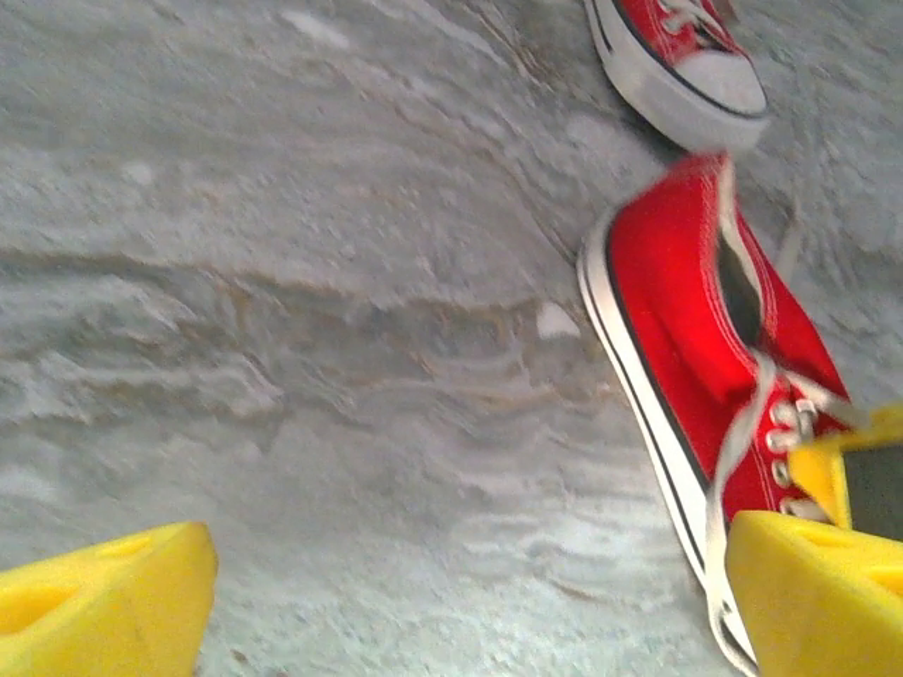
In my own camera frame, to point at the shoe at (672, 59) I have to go up.
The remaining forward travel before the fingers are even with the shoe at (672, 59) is 25.9 cm.
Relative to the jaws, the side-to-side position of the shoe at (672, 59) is 10.9 cm to the right.
